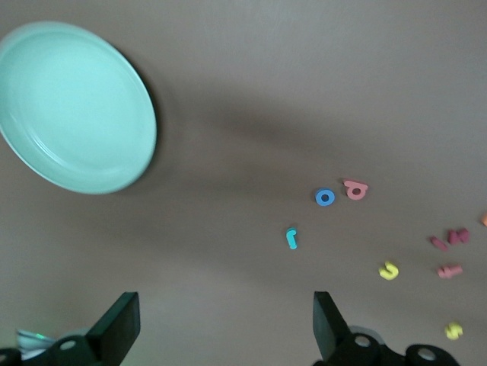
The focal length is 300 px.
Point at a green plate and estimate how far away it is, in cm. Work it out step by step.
Location: (78, 116)
Edges: (77, 27), (77, 191)
Apparent size = 191 - 27 = 164 px
Physical size: about 19.8 cm
Depth = focal length * physical size / apparent size = 300 * 19.8 / 164 = 36.2 cm
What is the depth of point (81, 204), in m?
0.43
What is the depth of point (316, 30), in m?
0.32
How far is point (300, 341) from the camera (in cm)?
52.1
